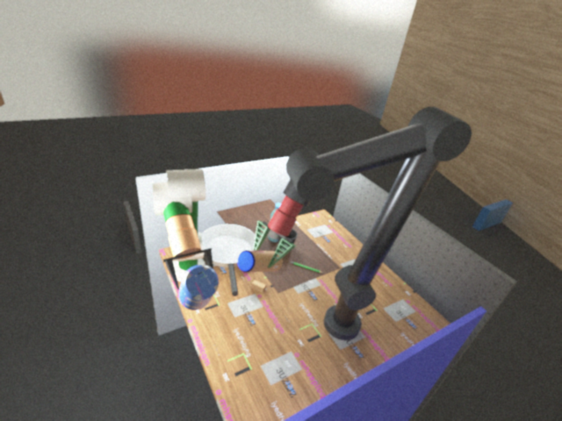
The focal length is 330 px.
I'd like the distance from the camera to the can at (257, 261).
The depth is 77.6 cm.

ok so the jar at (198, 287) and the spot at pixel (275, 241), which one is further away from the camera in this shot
The spot at pixel (275, 241) is further away.

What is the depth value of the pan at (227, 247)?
Around 133.8 cm.

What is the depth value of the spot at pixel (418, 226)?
About 129.7 cm from the camera.

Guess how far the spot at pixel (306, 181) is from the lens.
74.6 cm or so.

